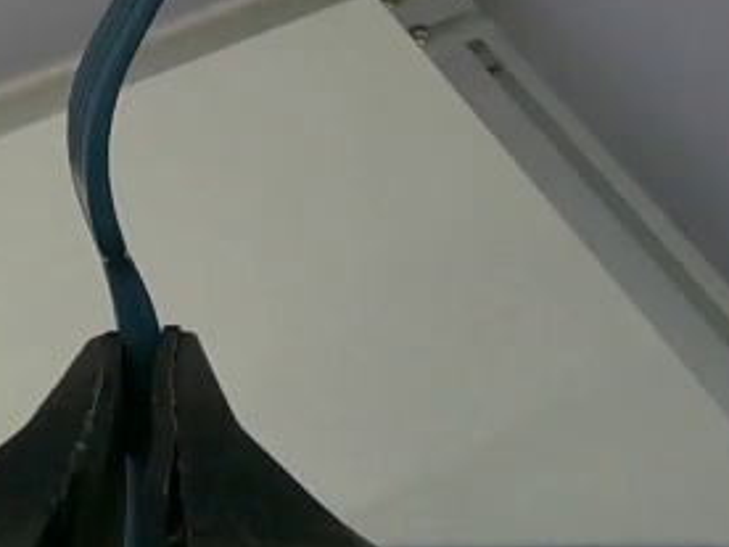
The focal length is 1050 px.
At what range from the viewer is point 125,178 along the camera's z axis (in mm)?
449

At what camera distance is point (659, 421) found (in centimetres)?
40.2

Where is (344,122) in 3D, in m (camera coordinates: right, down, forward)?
(-0.010, -0.068, 0.471)

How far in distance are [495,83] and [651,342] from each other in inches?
6.06

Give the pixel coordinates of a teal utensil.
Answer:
[125, 62]

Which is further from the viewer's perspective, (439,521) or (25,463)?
(439,521)

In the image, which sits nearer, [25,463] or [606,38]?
[25,463]

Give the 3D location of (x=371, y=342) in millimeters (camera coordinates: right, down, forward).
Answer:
(1, 26, 412)

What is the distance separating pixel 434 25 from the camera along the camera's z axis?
0.525 m

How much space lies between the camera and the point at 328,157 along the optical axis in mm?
460

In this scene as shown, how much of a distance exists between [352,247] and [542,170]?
103 mm

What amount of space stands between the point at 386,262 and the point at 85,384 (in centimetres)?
31.7

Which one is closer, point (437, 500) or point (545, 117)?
point (437, 500)

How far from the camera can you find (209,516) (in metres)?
0.083

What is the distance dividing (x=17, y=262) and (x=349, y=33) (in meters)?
0.194

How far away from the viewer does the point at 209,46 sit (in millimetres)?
499

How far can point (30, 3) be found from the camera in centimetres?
45.3

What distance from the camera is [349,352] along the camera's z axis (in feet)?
1.342
